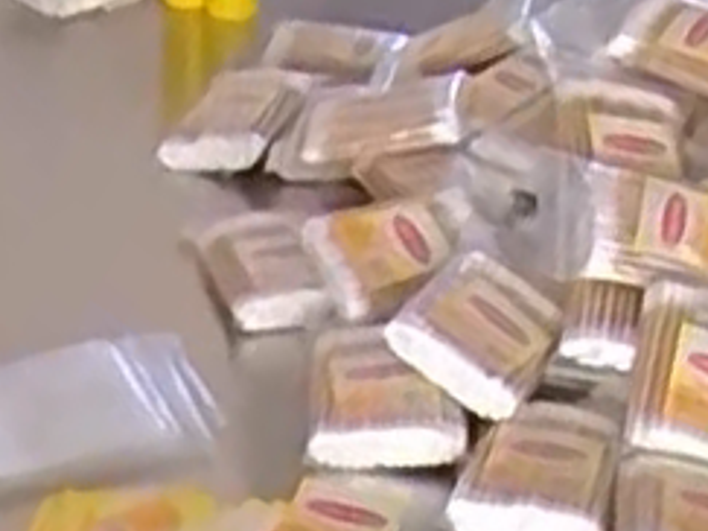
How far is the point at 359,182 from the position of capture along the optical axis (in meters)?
0.802

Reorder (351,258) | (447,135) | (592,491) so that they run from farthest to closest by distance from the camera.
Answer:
(447,135), (351,258), (592,491)

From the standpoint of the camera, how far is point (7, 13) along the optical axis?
3.337 ft

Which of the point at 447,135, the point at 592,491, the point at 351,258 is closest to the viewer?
the point at 592,491

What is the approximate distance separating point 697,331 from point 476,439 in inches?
3.63

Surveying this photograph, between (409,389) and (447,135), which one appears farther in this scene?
(447,135)

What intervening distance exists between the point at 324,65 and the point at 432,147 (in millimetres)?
162

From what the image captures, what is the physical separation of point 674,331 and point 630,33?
0.542ft

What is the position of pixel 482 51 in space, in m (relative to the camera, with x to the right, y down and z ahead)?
(0.064, -0.107, 0.881)

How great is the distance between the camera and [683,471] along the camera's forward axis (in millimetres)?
626

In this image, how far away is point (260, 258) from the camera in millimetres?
754

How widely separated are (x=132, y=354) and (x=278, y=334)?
0.230 feet

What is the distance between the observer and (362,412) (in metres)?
0.653

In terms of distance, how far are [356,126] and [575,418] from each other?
0.710 feet

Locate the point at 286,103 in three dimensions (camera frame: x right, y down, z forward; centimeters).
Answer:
(-3.3, -7.9, 85.8)

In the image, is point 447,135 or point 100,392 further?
point 447,135

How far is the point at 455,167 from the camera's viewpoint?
0.790 meters

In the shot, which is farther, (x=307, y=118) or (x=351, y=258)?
(x=307, y=118)

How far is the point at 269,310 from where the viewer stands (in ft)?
2.401

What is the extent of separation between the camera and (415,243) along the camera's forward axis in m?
0.726

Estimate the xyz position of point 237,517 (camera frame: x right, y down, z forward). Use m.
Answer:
(-0.040, 0.088, 0.614)

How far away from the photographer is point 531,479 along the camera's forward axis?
62.9cm

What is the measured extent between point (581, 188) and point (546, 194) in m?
0.032
